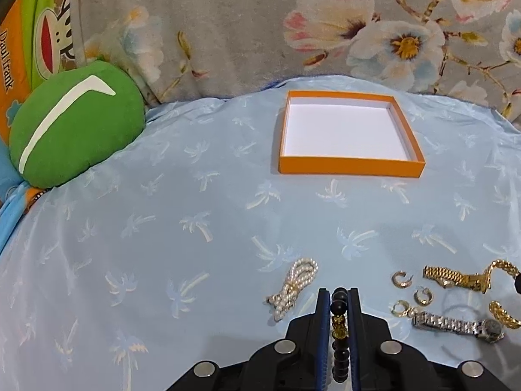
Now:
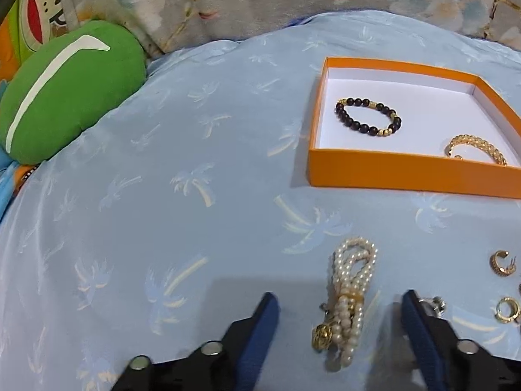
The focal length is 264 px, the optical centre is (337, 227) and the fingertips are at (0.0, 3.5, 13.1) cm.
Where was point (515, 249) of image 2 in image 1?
[414, 270]
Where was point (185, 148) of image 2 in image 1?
[187, 197]
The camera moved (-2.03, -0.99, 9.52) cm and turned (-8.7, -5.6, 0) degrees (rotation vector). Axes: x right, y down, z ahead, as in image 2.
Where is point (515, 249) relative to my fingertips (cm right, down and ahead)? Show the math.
In image 1: (414, 270)
Lens distortion: too large to triangulate
Depth by eye ≈ 14.9 cm
Right of the camera ≈ 12.0 cm
Down from the camera ≈ 1.5 cm
From the fingertips = (right, down, depth) - fingertips = (12.0, 1.5, 14.9) - (0.0, 3.5, 13.1) = (12.0, -2.0, 1.8) cm
Between the fingers? no
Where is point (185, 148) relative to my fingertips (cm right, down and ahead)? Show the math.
In image 1: (187, 197)
Lens distortion: large, but it has little effect on this depth
Corrected for the turn = (187, 197) rotated by (8.7, 5.6, 0) degrees = (216, 158)
Disparity in x = 216 - 185 = 31 px
Pixels from centre = 216 - 337 = -121 px
Depth = (focal length · move right - pixels from centre · move ahead) / disparity = (264 · (-2.03) - (-121) · 9.52) / 31 = (-535.92 - (-1151.92)) / 31 = 616 / 31 = 19.9 cm
Right of the camera ≈ -13.5 cm
Down from the camera ≈ -7.0 cm
From the fingertips = (right, down, depth) - fingertips = (-13.5, -7.0, 19.9) - (0.0, 3.5, 13.1) = (-13.5, -10.5, 6.8) cm
Between the fingers? no
